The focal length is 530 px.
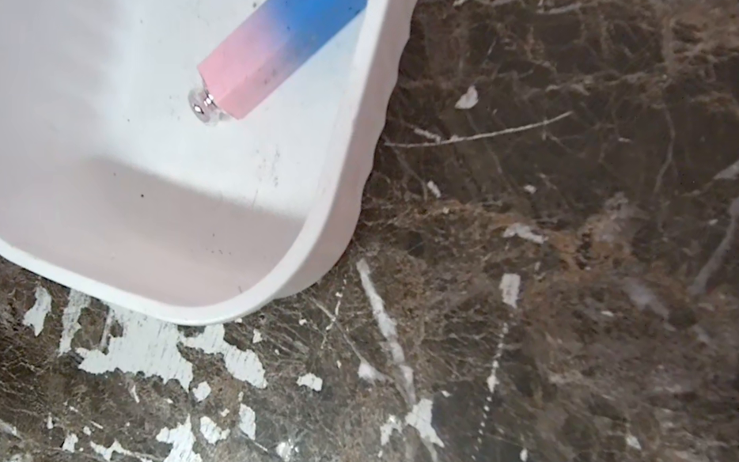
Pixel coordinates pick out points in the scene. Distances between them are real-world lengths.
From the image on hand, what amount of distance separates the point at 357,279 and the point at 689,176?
0.382ft

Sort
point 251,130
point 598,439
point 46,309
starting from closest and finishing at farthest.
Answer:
point 598,439, point 251,130, point 46,309

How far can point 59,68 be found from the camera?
23.3 centimetres

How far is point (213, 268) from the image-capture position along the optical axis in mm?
228

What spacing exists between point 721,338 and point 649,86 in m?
0.081

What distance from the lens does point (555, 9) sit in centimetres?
21.4

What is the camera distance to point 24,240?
19.0cm

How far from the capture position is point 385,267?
216 mm

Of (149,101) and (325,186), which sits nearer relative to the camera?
(325,186)

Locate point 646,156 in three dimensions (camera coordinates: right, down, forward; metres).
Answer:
(0.091, -0.021, 0.199)

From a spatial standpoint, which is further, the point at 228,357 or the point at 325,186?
the point at 228,357

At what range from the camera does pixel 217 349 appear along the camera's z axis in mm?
230

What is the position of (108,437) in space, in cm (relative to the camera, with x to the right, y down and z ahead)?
(-12.9, 9.5, 23.8)

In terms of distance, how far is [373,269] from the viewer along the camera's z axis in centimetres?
21.7

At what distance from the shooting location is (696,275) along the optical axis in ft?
0.621

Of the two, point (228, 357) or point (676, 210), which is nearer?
point (676, 210)

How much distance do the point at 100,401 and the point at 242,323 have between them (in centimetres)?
8.9

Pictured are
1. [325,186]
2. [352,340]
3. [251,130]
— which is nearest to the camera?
[325,186]

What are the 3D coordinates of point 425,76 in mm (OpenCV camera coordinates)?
(19, -54, 222)

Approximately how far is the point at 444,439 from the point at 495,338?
41mm

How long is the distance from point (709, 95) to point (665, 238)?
0.145 feet

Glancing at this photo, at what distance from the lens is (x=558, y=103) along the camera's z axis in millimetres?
208

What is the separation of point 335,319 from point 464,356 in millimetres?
52
